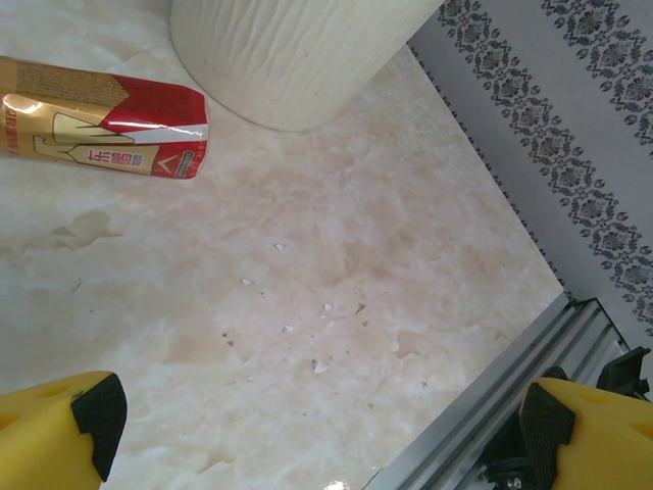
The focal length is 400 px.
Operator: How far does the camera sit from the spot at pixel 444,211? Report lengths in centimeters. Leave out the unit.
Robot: 54.2
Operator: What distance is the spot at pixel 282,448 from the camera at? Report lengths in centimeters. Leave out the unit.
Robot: 30.2
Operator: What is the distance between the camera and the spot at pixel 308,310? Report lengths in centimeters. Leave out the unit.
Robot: 36.6
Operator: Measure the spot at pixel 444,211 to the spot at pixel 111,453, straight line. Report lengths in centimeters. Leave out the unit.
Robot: 51.0
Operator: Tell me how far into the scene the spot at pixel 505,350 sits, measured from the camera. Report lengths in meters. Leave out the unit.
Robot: 0.486
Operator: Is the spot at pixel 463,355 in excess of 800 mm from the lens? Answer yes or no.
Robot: no
